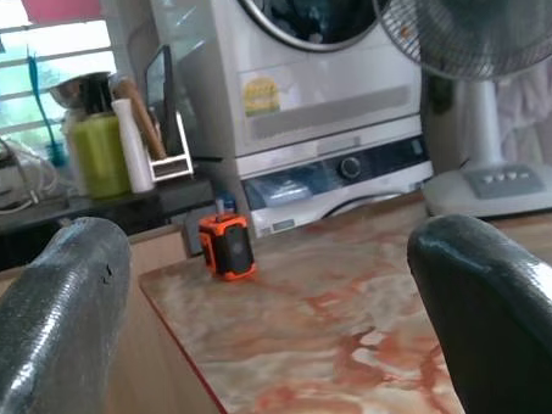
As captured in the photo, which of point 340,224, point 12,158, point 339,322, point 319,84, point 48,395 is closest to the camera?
point 48,395

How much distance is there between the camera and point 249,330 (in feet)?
1.86

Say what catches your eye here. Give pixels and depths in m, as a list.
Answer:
- standing fan (485, 62): 0.790 m
- white washing machine (310, 49): 1.096 m

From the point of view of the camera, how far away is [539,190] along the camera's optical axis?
81.9 cm

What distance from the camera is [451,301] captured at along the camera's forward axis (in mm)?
89

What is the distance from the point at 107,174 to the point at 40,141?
356 millimetres

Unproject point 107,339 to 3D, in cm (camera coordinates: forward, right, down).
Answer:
(8.3, -2.9, 2.3)

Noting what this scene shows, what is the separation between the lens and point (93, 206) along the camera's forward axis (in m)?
1.14

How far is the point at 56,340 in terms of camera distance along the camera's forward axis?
0.204 ft

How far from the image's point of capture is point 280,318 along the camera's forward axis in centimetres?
58.3

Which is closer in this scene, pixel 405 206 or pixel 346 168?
pixel 405 206

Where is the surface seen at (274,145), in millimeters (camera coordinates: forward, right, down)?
(1123, -4, -139)

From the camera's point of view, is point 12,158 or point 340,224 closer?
point 340,224

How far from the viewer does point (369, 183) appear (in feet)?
4.08

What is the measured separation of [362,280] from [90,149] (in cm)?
75.2

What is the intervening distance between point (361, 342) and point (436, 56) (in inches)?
20.04

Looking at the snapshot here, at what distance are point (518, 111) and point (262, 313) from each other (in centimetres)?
81.4

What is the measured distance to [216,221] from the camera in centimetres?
78.8
